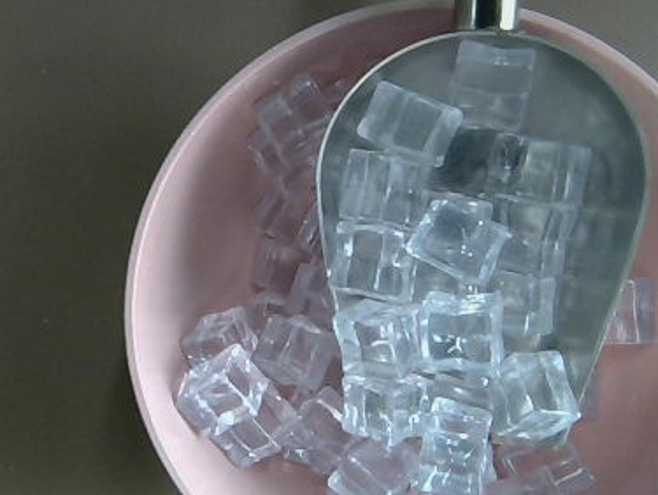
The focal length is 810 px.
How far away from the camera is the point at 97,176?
1.134 ft

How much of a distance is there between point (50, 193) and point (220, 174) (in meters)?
0.096

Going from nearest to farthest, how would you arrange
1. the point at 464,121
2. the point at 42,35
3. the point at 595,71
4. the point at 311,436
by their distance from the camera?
the point at 595,71
the point at 464,121
the point at 311,436
the point at 42,35

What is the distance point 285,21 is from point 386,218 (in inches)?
4.94

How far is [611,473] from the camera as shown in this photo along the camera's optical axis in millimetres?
302

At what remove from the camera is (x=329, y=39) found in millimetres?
264

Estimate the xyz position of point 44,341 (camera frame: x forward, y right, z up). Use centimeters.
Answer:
(34.5, -12.5, -4.1)

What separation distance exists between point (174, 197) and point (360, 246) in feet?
0.209

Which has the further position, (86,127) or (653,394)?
(86,127)

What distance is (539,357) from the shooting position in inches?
10.76

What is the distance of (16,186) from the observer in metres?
0.342

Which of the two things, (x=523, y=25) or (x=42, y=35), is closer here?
(x=523, y=25)

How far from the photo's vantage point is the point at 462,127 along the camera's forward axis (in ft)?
0.882

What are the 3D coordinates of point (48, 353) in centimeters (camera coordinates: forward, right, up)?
(34.6, -12.3, -4.7)

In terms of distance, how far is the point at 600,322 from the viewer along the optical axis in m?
0.269

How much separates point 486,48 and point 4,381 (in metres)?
0.242

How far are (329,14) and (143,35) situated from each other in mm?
81

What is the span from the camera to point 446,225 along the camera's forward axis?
27.0 centimetres

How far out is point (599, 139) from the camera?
0.850 feet

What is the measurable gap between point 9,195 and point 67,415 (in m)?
0.100

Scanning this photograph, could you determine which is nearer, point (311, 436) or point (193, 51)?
point (311, 436)

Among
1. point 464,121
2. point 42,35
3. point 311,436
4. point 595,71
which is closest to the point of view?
point 595,71

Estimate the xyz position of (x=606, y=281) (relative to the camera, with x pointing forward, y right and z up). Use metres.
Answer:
(0.267, 0.087, -0.011)
